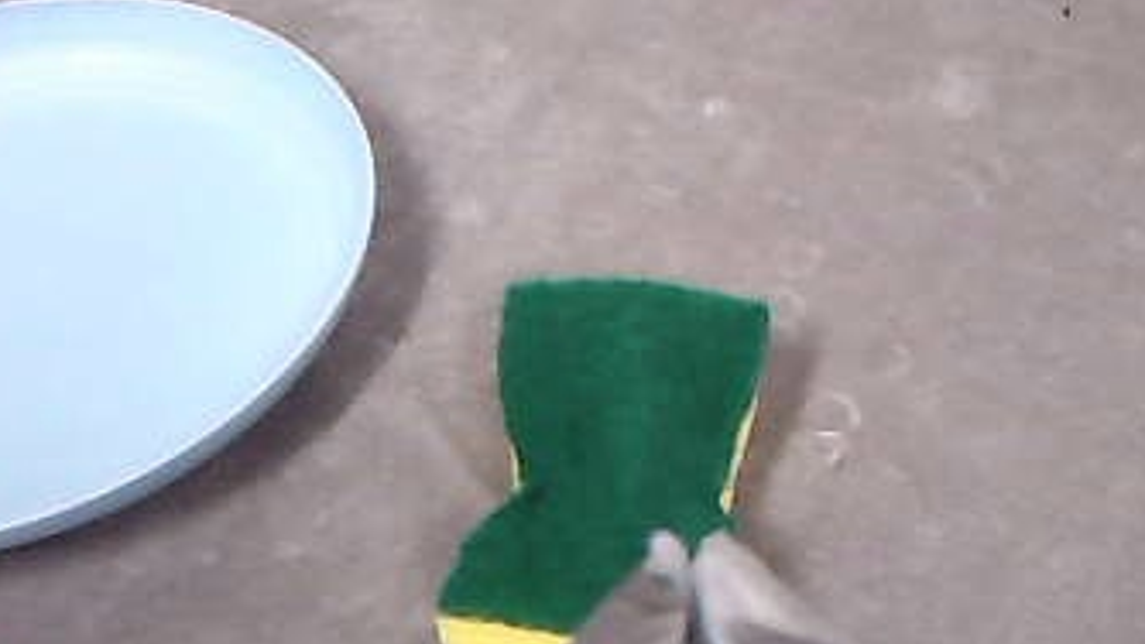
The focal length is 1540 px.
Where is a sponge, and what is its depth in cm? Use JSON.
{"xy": [625, 371], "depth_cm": 36.2}
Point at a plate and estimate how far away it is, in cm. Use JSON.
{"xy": [8, 258], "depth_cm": 42.9}
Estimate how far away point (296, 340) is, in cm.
39.7
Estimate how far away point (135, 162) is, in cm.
45.3
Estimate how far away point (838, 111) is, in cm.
47.2
